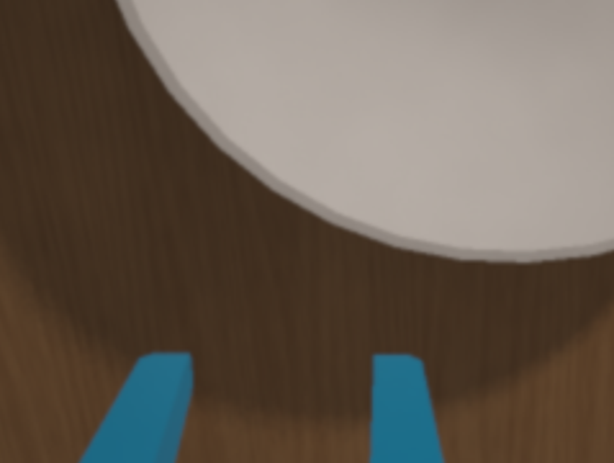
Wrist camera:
How far away from the viewer does the point at column 175, row 219 sit? about 0.305 m
Estimate the distance between the camera and the point at column 468, row 284. about 0.311 m
What's the camera-distance offset of the point at column 255, row 307 beyond the point at column 396, row 93? about 0.051 m
Is the point at column 507, row 155 in excess of 0.1 m from the lens? True or false? true
